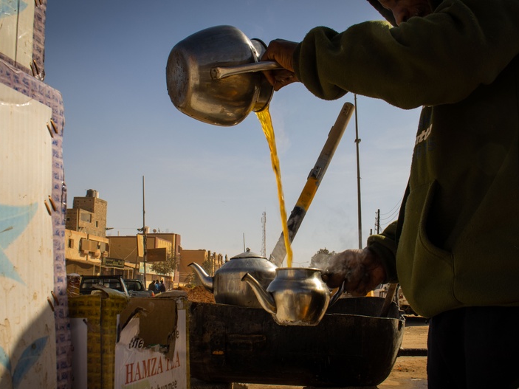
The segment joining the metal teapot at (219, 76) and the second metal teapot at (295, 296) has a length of 36.5cm.
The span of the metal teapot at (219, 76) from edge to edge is 15.8cm.
